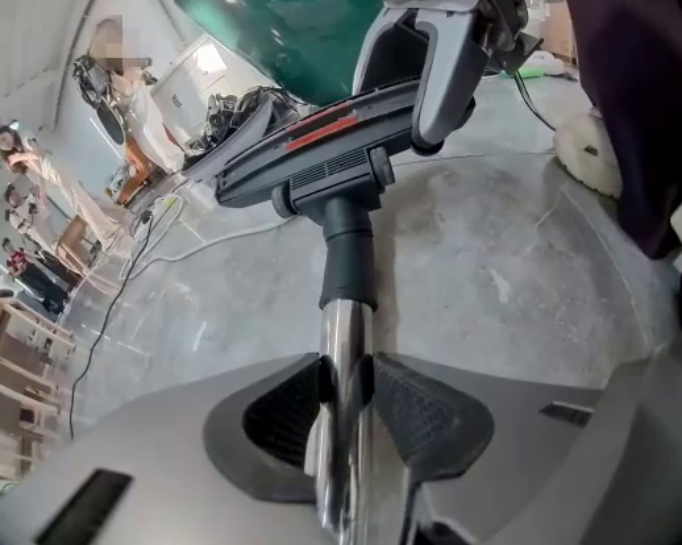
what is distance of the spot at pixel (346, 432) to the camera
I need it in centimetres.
Around 9.2 centimetres
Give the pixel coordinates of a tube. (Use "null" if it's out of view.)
(342, 371)
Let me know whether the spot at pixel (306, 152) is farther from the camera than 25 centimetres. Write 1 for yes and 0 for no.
0
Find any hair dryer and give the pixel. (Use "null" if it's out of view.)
null
